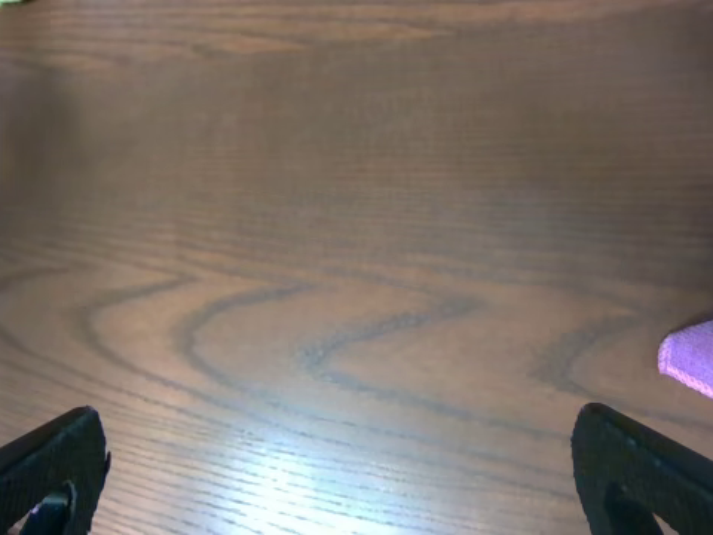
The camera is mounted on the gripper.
[request] Taking the spot at pixel (226, 352) as the closer one, how much farther is the spot at pixel (24, 33) (mm)?
[reply] 127 mm
[request] Taking the spot at pixel (661, 125) as the closer one, how much farther is the spot at pixel (176, 122) (mm)?
[reply] 96 mm
[request] Depth reading at the spot at pixel (618, 52) (mm)?
[reply] 289 mm
[request] Depth to the spot at pixel (308, 451), please. (in mm)
[reply] 289 mm
[request] Tell me the distance between the spot at pixel (369, 482) and the spot at pixel (176, 122). (in mm)
[reply] 294 mm
[request] What distance is the spot at pixel (369, 482) from the camera at (mm)?
[reply] 276 mm
